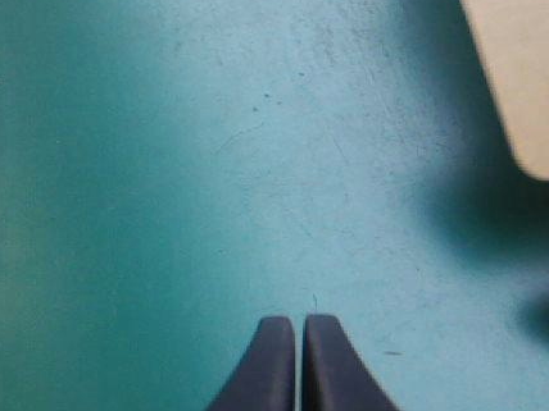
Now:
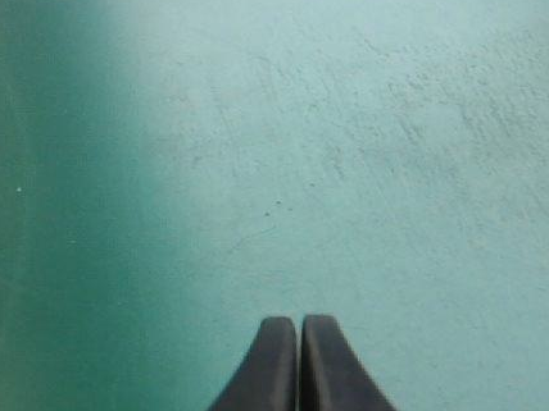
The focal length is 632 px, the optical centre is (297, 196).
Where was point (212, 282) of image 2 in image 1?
[201, 185]
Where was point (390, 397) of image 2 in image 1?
[374, 300]
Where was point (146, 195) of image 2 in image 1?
[129, 88]
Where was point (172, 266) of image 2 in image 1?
[161, 169]
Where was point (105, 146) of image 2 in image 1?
[82, 29]
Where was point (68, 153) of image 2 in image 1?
[43, 38]
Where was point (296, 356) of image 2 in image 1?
on the gripper
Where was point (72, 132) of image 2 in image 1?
[44, 12]
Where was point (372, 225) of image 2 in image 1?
[363, 120]
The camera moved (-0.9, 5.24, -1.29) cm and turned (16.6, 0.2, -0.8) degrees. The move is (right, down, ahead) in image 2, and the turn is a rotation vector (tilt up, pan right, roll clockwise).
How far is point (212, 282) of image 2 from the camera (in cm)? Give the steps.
Match in image 1: (201, 185)
Lens distortion: small
With the camera's turn undone = (201, 185) rotated by (-16.6, -0.2, 0.8) degrees = (194, 371)
Shift in y = 371 - 282 = 89 px
Pixels from centre = 371 - 196 = 175 px
Depth = (focal length * move down - pixels from centre * move ahead) / shift = (632 * 5.24 - 175 * (-1.29)) / 89 = (3311.68 - (-225.75)) / 89 = 3537.43 / 89 = 39.7 cm
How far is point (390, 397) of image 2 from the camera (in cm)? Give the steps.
Match in image 1: (374, 300)
Lens distortion: small
With the camera's turn undone = (374, 300) rotated by (-16.6, -0.2, 0.8) degrees = (376, 505)
Shift in y = 505 - 397 = 108 px
Pixels from centre = 505 - 196 = 309 px
Depth = (focal length * move down - pixels from centre * move ahead) / shift = (632 * 5.24 - 309 * (-1.29)) / 108 = (3311.68 - (-398.61)) / 108 = 3710.29 / 108 = 34.4 cm
